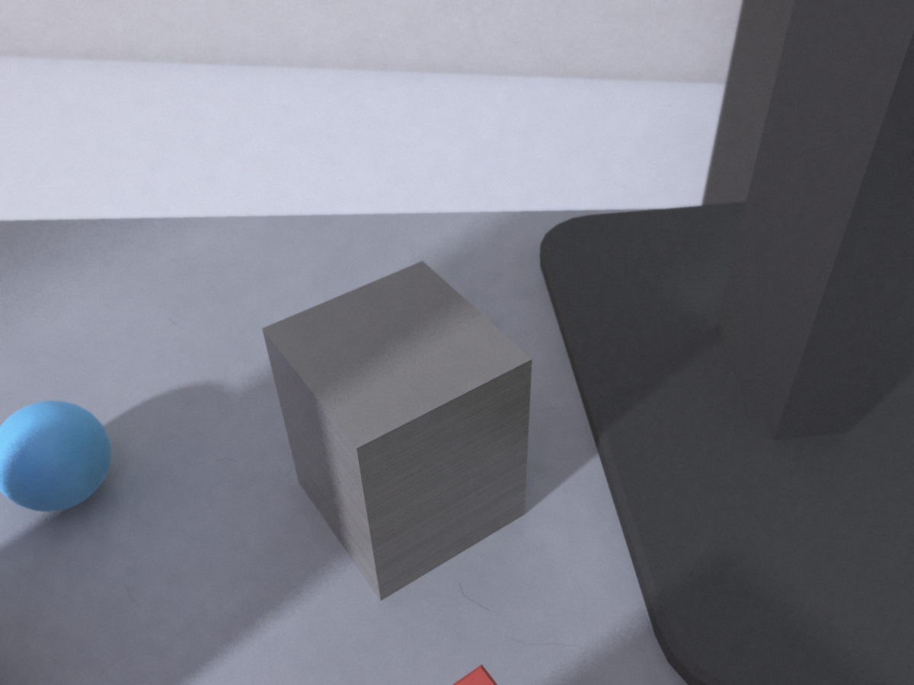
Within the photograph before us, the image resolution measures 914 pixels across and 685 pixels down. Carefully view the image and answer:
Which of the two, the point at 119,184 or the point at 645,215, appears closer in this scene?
the point at 645,215

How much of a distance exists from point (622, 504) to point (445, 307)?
0.269ft

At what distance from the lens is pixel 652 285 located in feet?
1.09

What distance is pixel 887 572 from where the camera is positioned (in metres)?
0.23

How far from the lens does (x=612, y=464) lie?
0.27 metres

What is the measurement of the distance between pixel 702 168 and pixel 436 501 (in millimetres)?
2129

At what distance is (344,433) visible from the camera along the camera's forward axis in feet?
0.66

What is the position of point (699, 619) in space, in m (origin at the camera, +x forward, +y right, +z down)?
(0.226, 0.065, 0.074)

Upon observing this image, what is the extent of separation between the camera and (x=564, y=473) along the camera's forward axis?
27.6 cm

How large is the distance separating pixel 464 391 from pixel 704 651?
0.09m

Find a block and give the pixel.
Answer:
(404, 422)

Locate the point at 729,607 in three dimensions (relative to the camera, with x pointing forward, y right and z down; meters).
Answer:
(0.228, 0.074, 0.072)

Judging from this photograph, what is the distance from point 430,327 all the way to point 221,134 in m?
2.34

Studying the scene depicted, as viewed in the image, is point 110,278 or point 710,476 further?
point 110,278

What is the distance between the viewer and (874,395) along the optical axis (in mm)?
285

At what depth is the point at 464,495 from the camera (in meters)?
0.24

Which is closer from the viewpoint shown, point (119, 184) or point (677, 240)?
point (677, 240)

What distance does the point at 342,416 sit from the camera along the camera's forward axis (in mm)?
206
